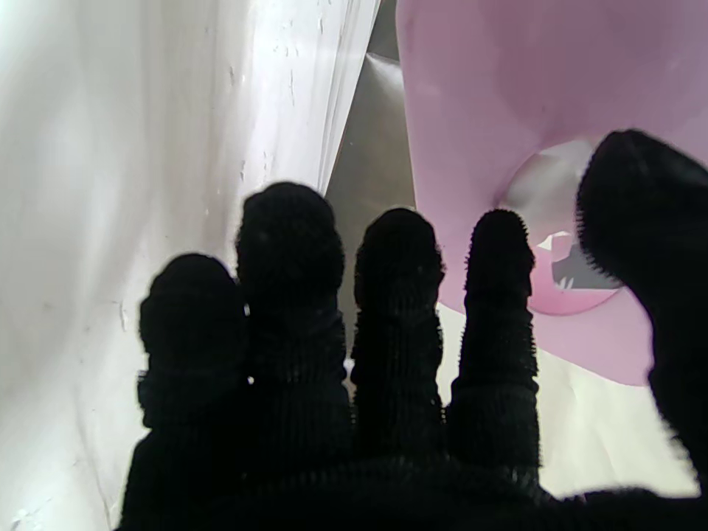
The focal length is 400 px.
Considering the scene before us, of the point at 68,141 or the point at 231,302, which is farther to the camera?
the point at 68,141

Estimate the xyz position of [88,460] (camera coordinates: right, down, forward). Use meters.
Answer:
(-0.123, 0.091, 0.192)

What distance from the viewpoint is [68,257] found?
14.8cm

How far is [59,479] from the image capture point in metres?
0.176

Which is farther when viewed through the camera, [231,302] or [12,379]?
[12,379]

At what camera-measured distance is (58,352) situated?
15.6 centimetres

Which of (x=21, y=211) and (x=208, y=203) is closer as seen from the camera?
(x=21, y=211)

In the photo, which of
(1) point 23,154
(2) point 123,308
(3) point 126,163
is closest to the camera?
(1) point 23,154

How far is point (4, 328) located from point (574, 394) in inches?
21.28

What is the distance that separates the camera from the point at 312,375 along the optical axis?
0.273ft

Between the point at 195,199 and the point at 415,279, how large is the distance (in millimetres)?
164

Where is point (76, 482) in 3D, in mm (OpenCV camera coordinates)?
(-126, 99, 188)

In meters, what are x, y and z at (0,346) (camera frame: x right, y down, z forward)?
(-0.112, 0.026, 0.132)

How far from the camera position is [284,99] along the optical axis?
0.308 meters

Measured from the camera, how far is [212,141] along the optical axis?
0.223m

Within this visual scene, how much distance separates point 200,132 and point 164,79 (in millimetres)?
38

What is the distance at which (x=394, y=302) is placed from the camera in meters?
0.096

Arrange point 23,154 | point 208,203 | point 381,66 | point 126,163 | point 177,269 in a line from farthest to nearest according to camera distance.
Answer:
1. point 381,66
2. point 208,203
3. point 126,163
4. point 23,154
5. point 177,269

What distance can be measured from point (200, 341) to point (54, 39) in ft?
0.358

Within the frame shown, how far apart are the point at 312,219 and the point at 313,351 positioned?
0.027m

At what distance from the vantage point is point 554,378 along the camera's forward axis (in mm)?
487

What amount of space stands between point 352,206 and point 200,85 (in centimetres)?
35.0

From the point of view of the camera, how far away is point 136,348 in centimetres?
20.7
